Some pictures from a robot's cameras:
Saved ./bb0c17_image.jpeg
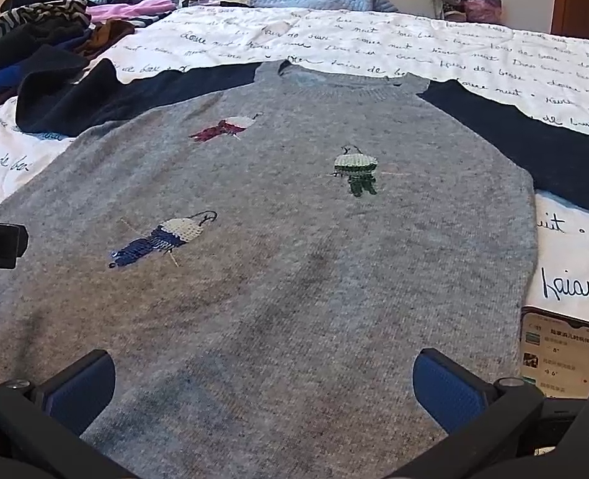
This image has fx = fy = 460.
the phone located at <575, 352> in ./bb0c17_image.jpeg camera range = 21.9 centimetres
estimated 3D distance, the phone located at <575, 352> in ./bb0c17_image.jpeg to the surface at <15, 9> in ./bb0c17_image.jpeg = 86.4 centimetres
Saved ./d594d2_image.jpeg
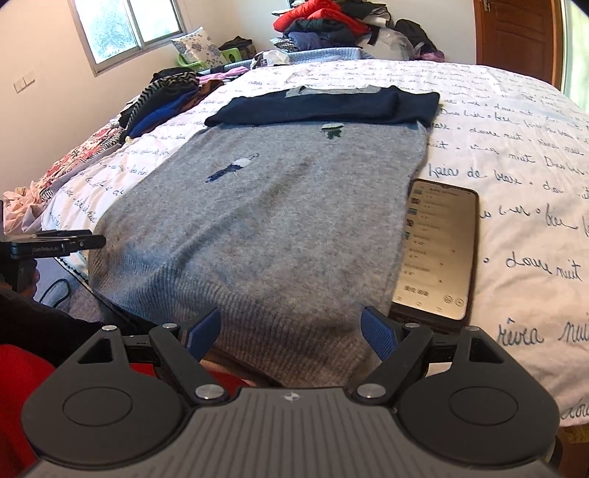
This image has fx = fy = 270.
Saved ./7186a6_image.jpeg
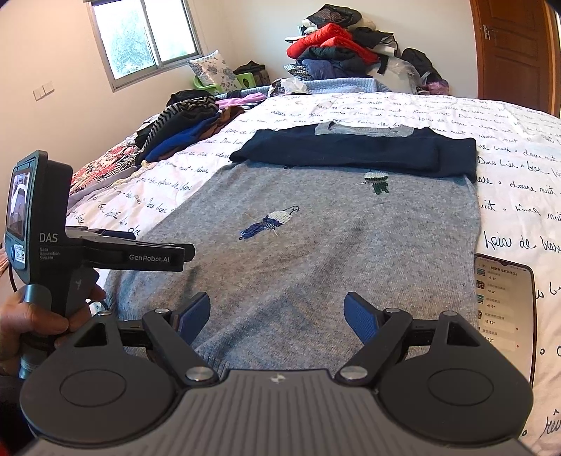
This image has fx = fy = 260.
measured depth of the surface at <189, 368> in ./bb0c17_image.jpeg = 21.4 centimetres
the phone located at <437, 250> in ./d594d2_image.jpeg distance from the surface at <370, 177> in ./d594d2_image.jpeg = 11.8 centimetres
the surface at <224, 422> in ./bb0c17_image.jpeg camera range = 20.0 centimetres
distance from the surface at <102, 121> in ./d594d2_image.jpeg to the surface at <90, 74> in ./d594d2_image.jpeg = 44.2 centimetres
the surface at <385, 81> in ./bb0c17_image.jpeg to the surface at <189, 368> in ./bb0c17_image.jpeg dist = 42.6 centimetres
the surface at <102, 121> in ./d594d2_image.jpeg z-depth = 167.7 centimetres
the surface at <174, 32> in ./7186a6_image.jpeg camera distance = 193.2 centimetres
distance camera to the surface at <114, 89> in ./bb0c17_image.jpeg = 53.9 centimetres
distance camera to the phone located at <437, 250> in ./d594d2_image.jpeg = 19.7 centimetres
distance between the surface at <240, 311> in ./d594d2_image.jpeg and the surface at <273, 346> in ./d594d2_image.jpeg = 3.9 centimetres
